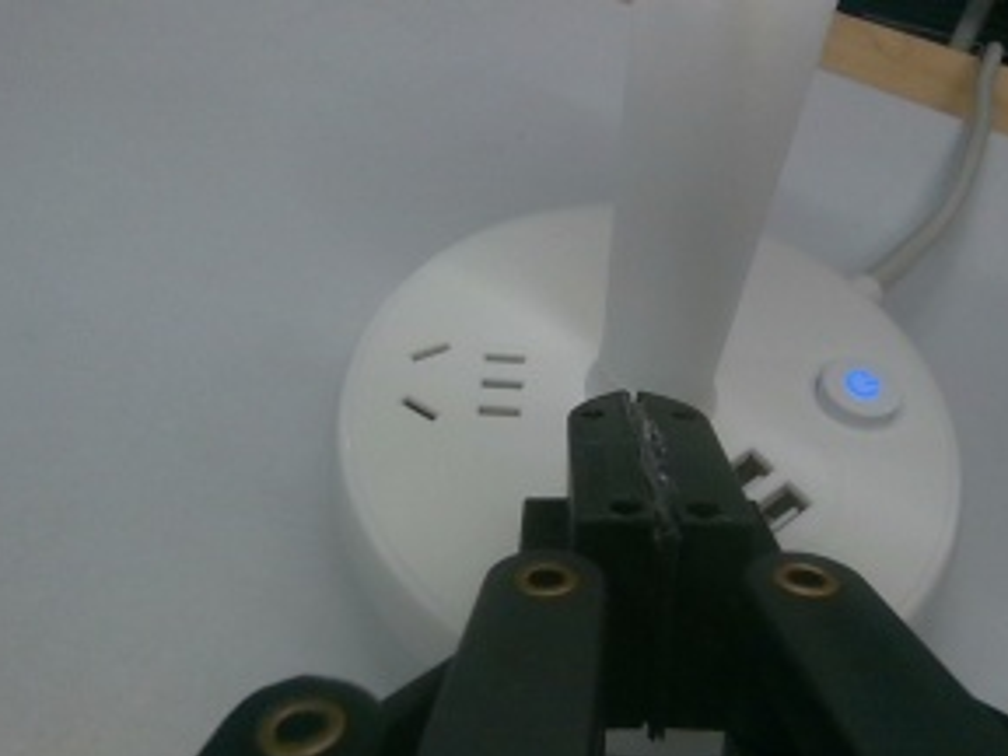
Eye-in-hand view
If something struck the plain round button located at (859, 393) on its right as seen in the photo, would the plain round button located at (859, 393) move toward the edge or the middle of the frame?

The middle.

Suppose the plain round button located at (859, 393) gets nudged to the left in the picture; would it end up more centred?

Yes.

